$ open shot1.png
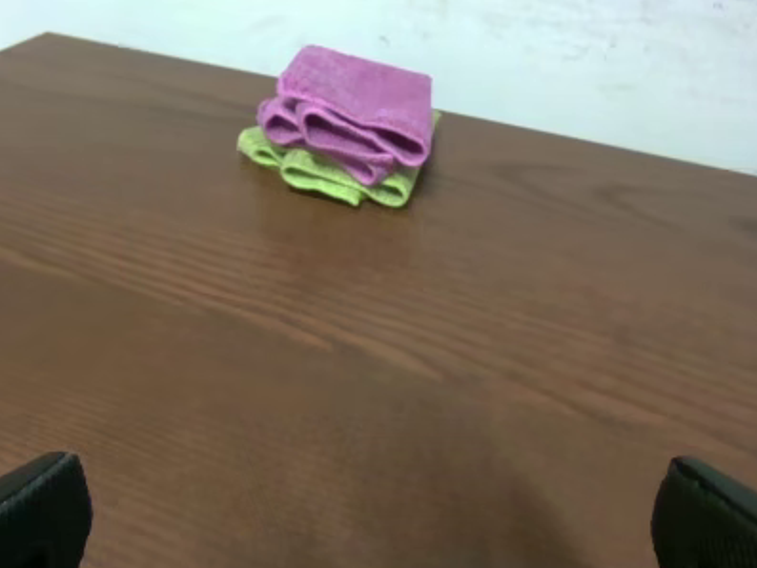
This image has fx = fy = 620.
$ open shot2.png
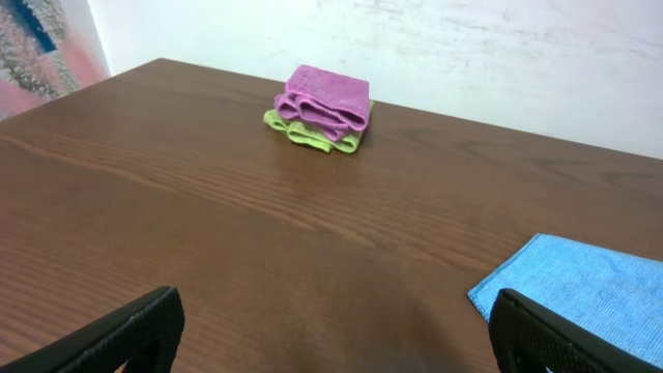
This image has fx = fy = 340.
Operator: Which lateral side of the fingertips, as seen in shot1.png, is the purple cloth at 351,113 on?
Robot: left
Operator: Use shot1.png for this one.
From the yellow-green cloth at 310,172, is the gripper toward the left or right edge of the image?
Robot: right
